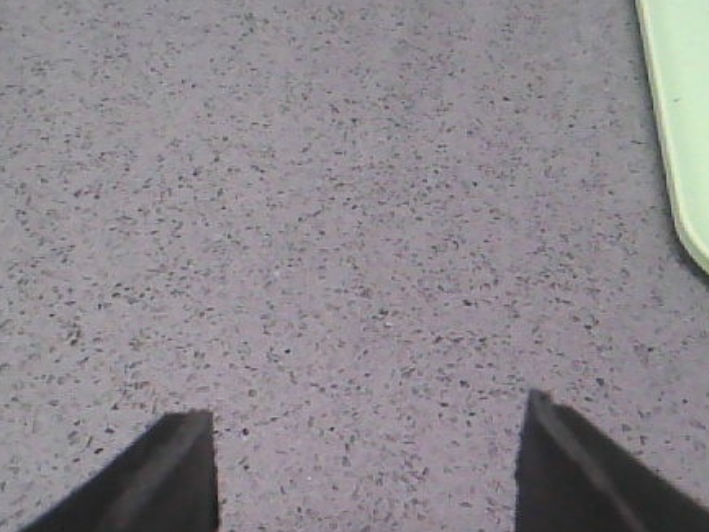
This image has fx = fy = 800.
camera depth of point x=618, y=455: 0.098 m
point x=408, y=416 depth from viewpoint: 0.260 m
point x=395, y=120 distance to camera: 0.347 m
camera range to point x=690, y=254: 0.318 m
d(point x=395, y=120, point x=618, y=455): 0.264 m
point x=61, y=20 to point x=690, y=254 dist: 0.286 m
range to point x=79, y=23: 0.361 m
